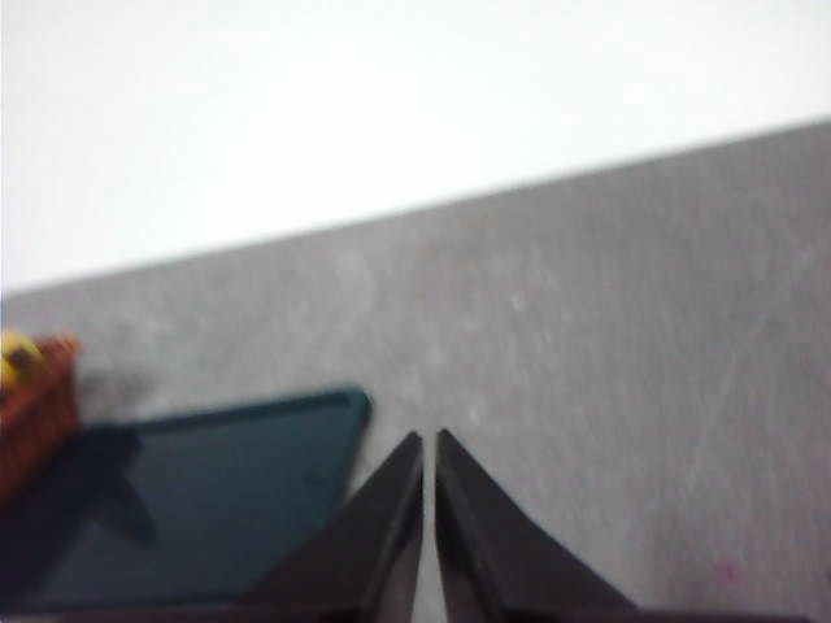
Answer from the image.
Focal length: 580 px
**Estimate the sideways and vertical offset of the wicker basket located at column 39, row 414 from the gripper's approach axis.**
Left 29.8 centimetres, down 16.7 centimetres

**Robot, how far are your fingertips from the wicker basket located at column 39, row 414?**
About 44.8 centimetres

